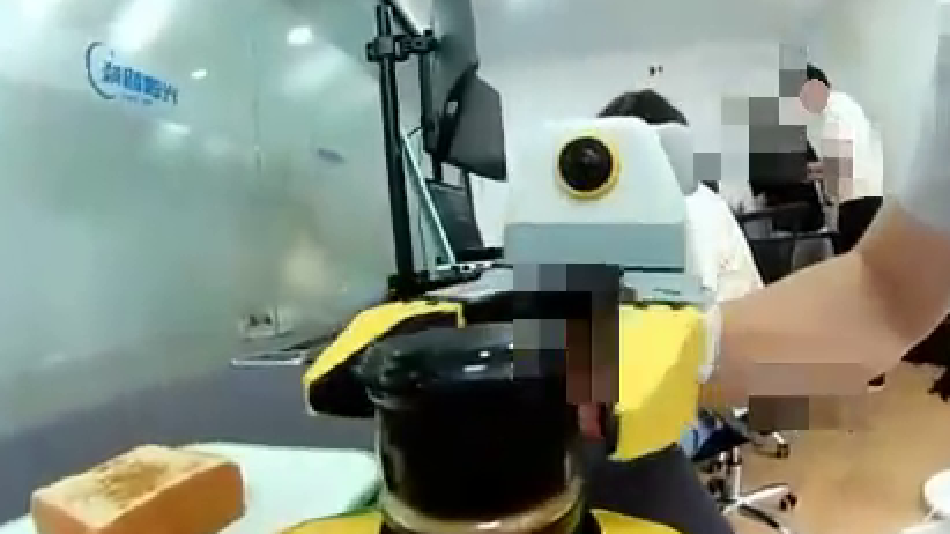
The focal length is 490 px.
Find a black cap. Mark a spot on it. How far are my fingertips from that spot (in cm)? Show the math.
Where the fingertips would meet: pixel (462, 494), depth ≈ 12.4 cm
Black cap: pixel (481, 431), depth ≈ 7.4 cm
Ahead = object depth - fingertip depth = 7.4 - 12.4 = -5.0 cm
Right of the fingertips ≈ 0.4 cm
Down from the fingertips ≈ -3.1 cm
Distance = √(ahead² + right² + down²) = √((-5.0)² + 0.4² + (-3.1)²) = 5.9 cm
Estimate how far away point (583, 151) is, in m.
0.188
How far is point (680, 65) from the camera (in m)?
2.940
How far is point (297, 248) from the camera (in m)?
1.250
